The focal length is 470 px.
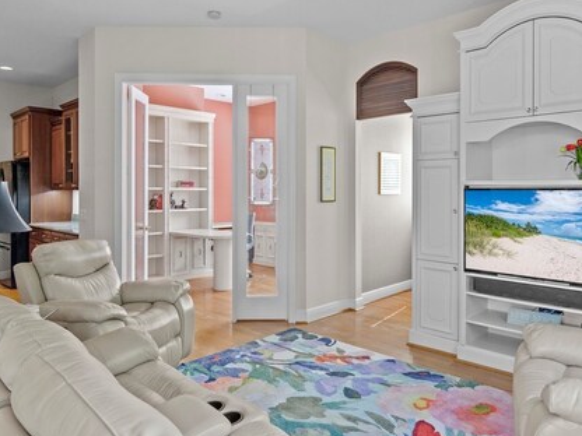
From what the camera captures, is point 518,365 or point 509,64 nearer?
point 518,365

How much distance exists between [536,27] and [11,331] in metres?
3.55

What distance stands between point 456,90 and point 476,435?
116 inches

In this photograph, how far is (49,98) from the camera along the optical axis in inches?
292

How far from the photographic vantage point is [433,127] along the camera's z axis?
3.98 m

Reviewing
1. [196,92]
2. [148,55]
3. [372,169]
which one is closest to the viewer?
[148,55]

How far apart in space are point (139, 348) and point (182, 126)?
4.97m

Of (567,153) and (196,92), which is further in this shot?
(196,92)

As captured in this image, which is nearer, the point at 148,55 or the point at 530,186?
the point at 530,186

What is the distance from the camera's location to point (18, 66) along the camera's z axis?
615 cm

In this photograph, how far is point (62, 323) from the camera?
9.57 ft

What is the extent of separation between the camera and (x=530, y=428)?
68.3 inches

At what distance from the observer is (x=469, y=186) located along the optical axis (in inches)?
146

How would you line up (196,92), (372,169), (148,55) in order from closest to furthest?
1. (148,55)
2. (372,169)
3. (196,92)

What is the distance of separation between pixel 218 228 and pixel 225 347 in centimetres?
340

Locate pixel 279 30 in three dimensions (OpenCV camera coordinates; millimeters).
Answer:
(-116, -1890, 4679)

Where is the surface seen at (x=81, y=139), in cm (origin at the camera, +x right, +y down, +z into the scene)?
(-214, -82, 493)

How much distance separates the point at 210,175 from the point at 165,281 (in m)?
3.77

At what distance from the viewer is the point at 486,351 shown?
363 cm

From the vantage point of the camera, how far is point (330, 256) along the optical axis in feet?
16.7

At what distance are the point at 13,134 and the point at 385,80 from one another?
549 cm

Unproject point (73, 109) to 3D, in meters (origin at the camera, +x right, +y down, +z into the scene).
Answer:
(-2.70, -1.36, 5.95)

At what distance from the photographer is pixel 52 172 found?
658cm
